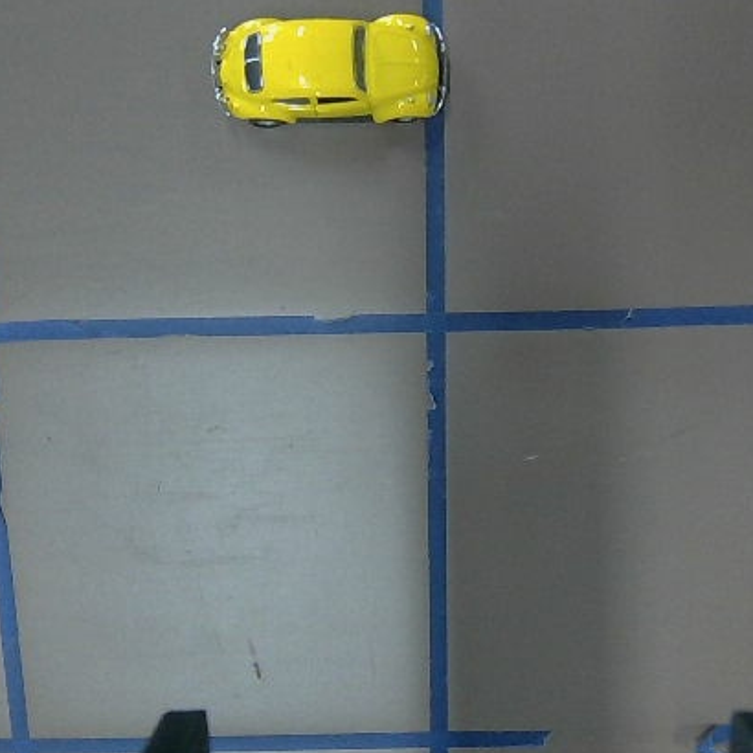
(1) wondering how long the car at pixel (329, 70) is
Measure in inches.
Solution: 4.4
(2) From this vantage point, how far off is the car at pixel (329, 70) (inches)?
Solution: 15.7
